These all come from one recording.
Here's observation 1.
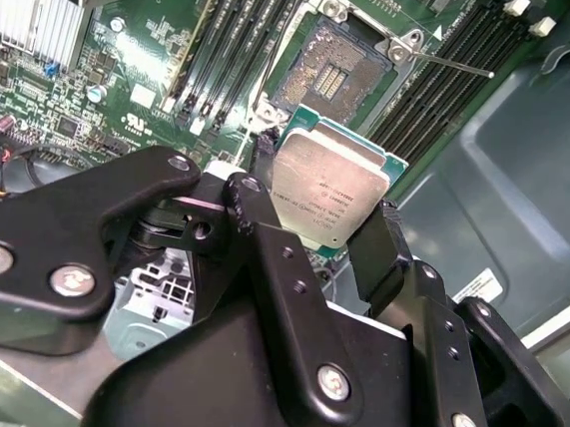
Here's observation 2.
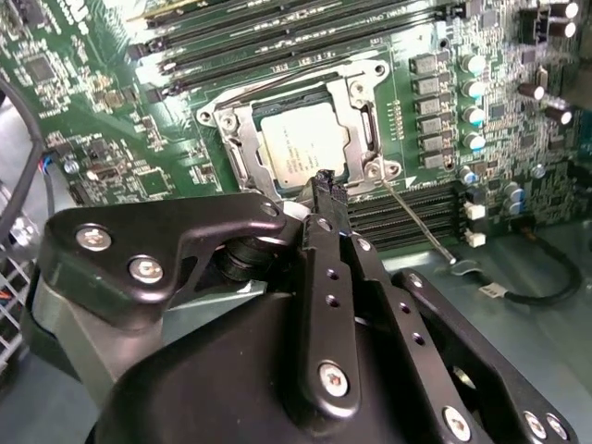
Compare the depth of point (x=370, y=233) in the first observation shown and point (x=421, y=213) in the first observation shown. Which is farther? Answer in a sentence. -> Between point (x=370, y=233) in the first observation shown and point (x=421, y=213) in the first observation shown, the greater distance from the camera belongs to point (x=421, y=213) in the first observation shown.
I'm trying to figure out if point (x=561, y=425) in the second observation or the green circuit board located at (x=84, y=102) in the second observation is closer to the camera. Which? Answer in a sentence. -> Point (x=561, y=425) in the second observation and the green circuit board located at (x=84, y=102) in the second observation differ in depth, and the closer of them is point (x=561, y=425) in the second observation.
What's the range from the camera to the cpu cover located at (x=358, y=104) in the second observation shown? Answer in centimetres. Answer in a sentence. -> The scene depth at the cpu cover located at (x=358, y=104) in the second observation shown is 19.1 centimetres.
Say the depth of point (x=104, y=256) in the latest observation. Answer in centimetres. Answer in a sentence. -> The distance between the lens and point (x=104, y=256) in the latest observation is 6.9 centimetres.
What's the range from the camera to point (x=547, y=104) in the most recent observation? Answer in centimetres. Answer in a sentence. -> Point (x=547, y=104) in the most recent observation is at a depth of 19.2 centimetres.
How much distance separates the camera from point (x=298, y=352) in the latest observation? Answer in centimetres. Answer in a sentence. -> The range from the camera to point (x=298, y=352) in the latest observation is 6.7 centimetres.
